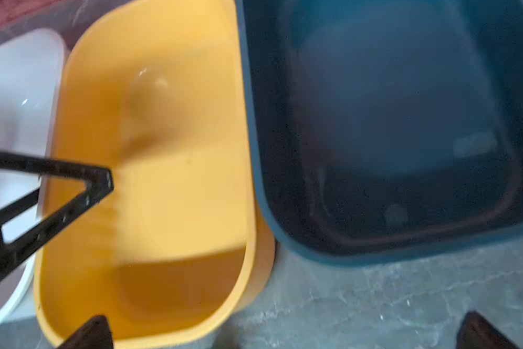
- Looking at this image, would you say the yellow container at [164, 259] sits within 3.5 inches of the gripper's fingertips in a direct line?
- no
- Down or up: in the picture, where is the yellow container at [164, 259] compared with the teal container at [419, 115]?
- down
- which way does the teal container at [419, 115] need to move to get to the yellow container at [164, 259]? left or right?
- left
